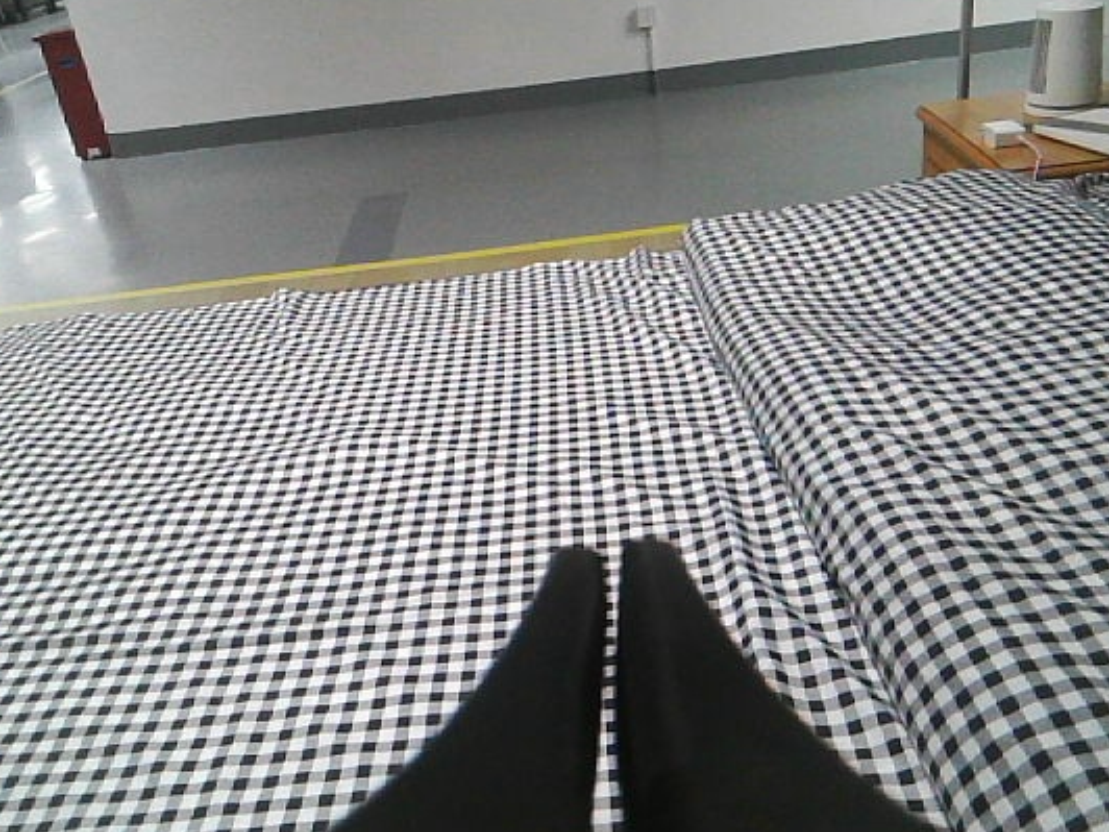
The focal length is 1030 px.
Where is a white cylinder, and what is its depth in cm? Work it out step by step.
Location: (1068, 28)
Endpoints: (1064, 3), (1064, 109)
Span in the image = 109 − 3 = 106 px
Actual span ≈ 18.3 cm
Depth = focal length × actual span / span in the image = 1030 × 18.3 / 106 = 177.8 cm
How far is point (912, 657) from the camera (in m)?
0.653
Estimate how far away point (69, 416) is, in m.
1.238
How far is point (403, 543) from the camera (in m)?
0.909
